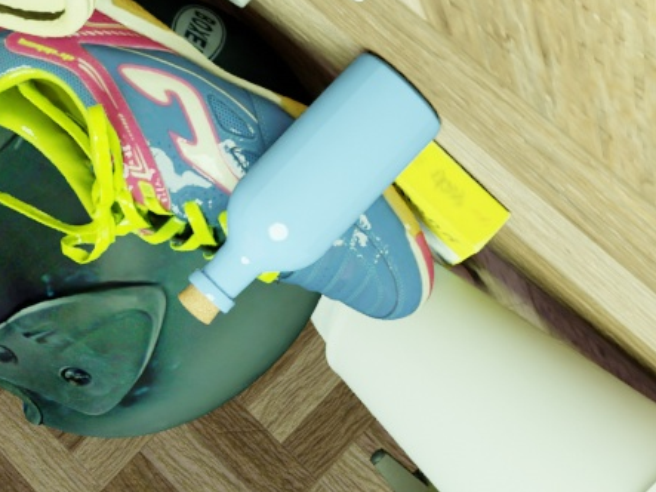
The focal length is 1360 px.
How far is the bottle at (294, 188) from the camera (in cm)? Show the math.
Edges: (411, 83), (191, 314)
Physical span ≈ 13.5 cm
Apparent span = √((411 − 191)² + (314 − 83)²) = 319 px
Distance = focal length × physical span / apparent span = 1360 × 13.5 / 319 = 57.6 cm
